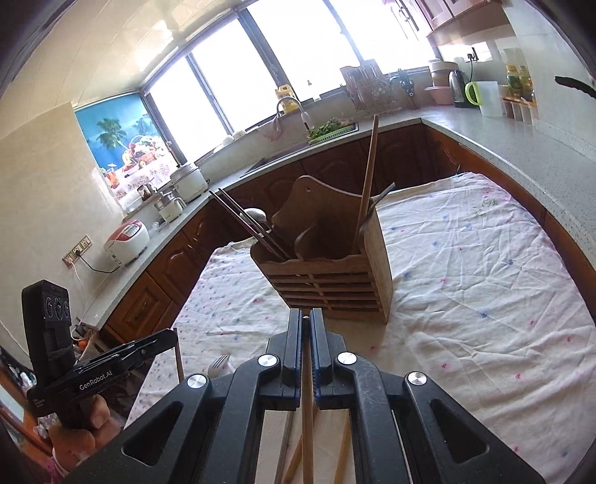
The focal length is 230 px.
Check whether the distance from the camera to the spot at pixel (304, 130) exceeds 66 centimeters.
Yes
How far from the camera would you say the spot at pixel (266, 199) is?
141.6 centimeters
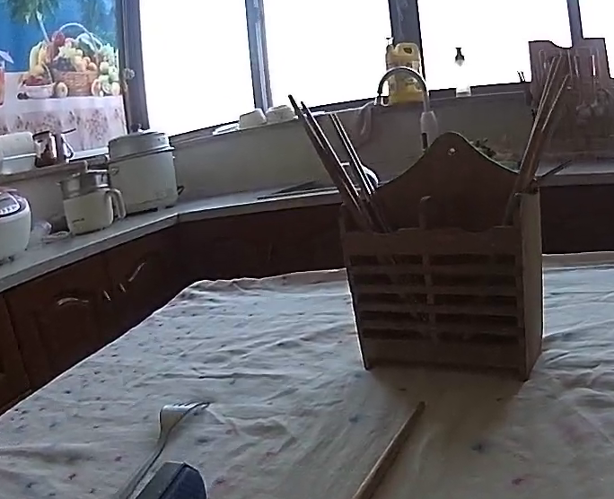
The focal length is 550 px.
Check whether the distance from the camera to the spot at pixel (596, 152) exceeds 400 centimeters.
No
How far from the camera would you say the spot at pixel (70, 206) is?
168.2 centimeters
